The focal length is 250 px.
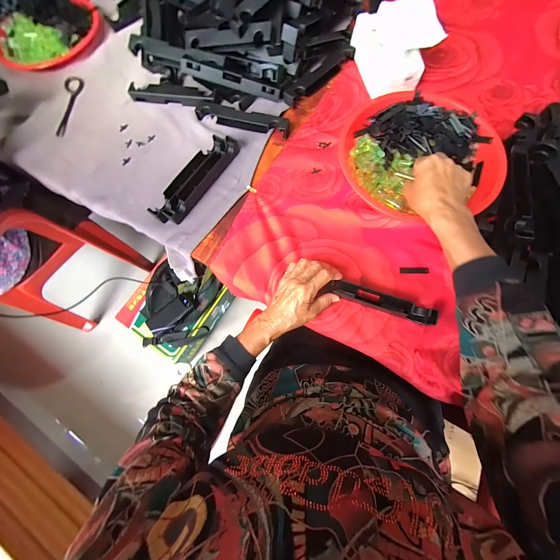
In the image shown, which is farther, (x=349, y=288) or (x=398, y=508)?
(x=349, y=288)

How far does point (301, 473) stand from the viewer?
22.3 cm

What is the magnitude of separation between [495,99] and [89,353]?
1549 millimetres

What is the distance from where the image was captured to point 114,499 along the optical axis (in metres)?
0.221

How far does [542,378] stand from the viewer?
0.762 feet

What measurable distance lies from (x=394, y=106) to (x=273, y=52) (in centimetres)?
26.8

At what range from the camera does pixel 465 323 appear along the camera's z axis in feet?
0.949

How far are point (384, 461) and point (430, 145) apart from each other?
46.5 cm

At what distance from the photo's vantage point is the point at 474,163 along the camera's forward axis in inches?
16.67

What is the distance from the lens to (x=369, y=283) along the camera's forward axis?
0.415 metres

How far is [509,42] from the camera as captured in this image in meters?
0.569

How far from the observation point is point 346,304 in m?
0.410

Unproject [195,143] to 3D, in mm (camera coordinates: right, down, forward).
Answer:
(-176, -284, 523)

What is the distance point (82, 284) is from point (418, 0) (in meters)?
1.193

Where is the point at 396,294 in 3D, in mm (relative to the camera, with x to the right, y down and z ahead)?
(190, 23, 409)

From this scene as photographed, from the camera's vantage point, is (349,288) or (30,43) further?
(30,43)

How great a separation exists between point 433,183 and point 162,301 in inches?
33.58

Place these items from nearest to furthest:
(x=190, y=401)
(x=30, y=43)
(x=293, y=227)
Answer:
(x=190, y=401) < (x=293, y=227) < (x=30, y=43)

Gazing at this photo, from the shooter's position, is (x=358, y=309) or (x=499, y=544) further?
(x=358, y=309)

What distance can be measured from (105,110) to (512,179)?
79.8 cm

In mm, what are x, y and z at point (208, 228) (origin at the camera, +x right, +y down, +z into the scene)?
(-132, -94, 462)

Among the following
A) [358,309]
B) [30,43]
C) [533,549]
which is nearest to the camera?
[533,549]

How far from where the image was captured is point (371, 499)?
20.5 centimetres
